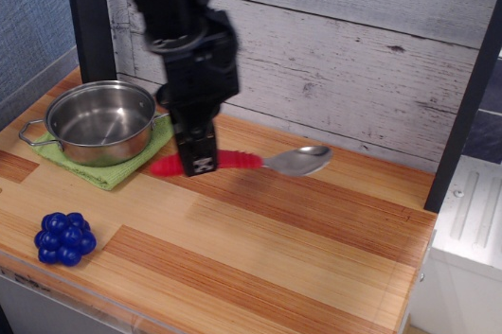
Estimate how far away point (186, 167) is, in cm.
40.9
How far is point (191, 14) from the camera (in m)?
0.341
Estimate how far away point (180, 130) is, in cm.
38.3
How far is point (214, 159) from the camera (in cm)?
41.3
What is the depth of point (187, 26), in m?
0.339
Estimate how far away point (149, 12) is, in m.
0.338
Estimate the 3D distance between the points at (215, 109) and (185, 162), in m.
0.049
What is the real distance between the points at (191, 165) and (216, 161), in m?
0.019
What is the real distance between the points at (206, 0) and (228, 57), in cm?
3.8
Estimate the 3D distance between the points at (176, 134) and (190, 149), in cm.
1.5
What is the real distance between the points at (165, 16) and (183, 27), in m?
0.012
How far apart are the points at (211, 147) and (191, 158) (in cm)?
2.2
